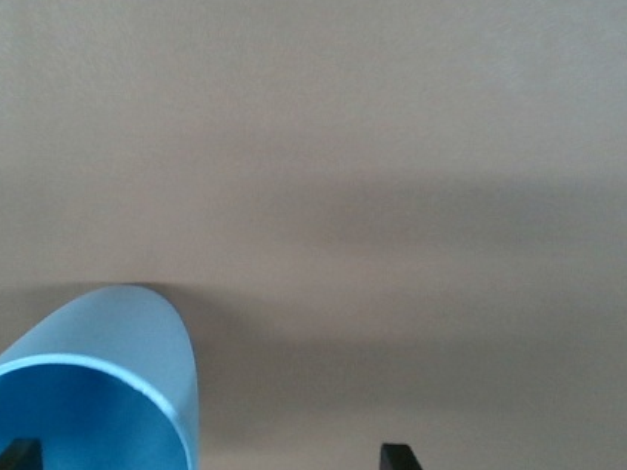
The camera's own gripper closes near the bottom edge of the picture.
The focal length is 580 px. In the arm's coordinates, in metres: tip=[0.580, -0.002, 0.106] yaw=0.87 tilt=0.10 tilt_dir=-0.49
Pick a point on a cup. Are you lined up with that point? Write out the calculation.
Cup: pixel (129, 467)
Going straight down, the gripper lands at: (223, 326)
Error right in the picture ≈ -0.037 m
Error up in the picture ≈ -0.037 m
Picture right, in the arm's axes = (cos(yaw), sin(yaw)) = (cos(0.87), sin(0.87)) = (0.645, 0.764)
Picture up, in the arm's axes = (-sin(yaw), cos(yaw)) = (-0.764, 0.645)
Move = error right · picture right + error up · picture up = -0.037 · (0.645, 0.764) + (-0.037) · (-0.764, 0.645) = (0.004, -0.052) m
Goal = tip + move = (0.580, -0.002) + (0.004, -0.052) = (0.584, -0.054) m
Distance to move = √(0.004² + (-0.052)²) = 0.052 m
Lined up (within 0.02 m)? 0.052 ≥ 0.02, so no
